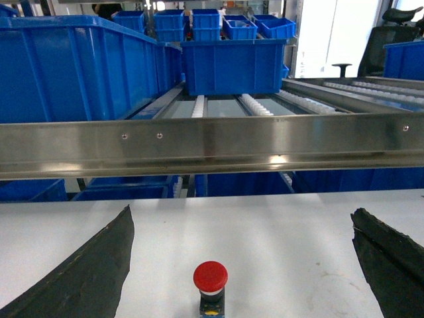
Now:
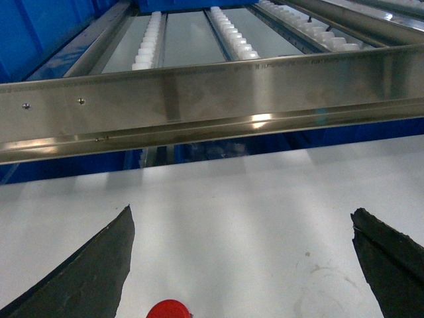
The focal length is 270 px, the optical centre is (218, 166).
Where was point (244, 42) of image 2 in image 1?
[268, 112]
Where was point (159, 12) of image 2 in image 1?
[203, 95]
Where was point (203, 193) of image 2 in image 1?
[233, 217]
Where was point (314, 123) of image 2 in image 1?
[321, 165]
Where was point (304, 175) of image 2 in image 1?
[315, 210]
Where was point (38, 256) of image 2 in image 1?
hidden
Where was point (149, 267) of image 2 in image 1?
[189, 263]
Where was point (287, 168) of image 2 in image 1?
[302, 204]
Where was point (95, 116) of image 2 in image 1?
[166, 146]
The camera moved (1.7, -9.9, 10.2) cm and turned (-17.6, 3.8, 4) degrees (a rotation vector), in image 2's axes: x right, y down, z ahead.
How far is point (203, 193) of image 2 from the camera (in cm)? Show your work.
In image 1: (233, 217)
Lens distortion: small
Without the rotation = (233, 217) rotated by (17.6, -3.8, -4) degrees = (215, 133)
Shift in y = 133 - 193 = -60 px
Pixels from centre = 133 - 166 = -33 px
Depth = (focal length * move down - pixels from centre * move ahead) / shift = (270 * (-9.9) - (-33) * 10.2) / (-60) = (-2673 - (-336.6)) / (-60) = -2336.4 / (-60) = 38.9 cm
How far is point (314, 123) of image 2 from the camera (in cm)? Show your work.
In image 1: (321, 165)
Lens distortion: small
Without the rotation = (321, 165) rotated by (17.6, -3.8, -4) degrees = (302, 73)
Shift in y = 73 - 123 = -50 px
Pixels from centre = 73 - 166 = -93 px
Depth = (focal length * move down - pixels from centre * move ahead) / shift = (270 * (-9.9) - (-93) * 10.2) / (-50) = (-2673 - (-948.6)) / (-50) = -1724.4 / (-50) = 34.5 cm
